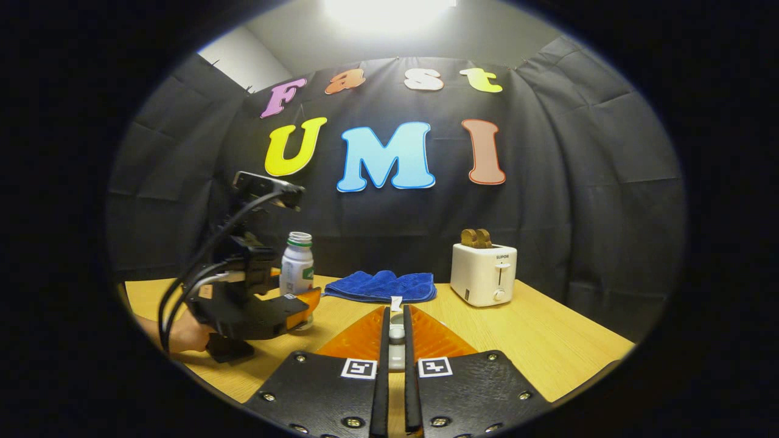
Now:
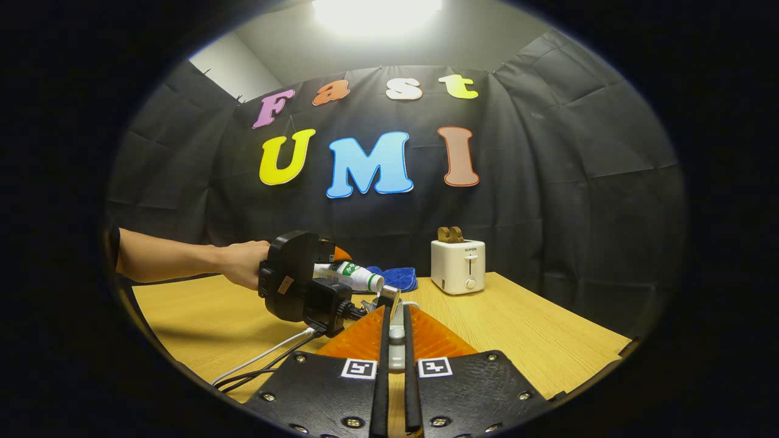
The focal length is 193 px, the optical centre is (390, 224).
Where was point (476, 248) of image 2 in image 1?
[508, 255]
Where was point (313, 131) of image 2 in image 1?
[324, 120]
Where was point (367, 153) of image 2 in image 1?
[384, 144]
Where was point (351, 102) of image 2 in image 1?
[366, 91]
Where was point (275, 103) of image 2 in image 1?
[286, 92]
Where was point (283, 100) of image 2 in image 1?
[294, 89]
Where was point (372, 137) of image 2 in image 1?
[389, 127]
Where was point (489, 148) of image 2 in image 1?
[514, 145]
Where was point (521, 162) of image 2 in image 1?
[549, 161]
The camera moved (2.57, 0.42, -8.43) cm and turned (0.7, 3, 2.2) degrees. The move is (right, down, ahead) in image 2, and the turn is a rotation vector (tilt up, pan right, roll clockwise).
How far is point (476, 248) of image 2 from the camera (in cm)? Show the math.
Match in image 1: (508, 255)
Lens distortion: too large to triangulate
Depth ≈ 49.4 cm
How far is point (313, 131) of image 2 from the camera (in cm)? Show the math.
Match in image 1: (324, 120)
Lens distortion: too large to triangulate
Depth ≈ 80.9 cm
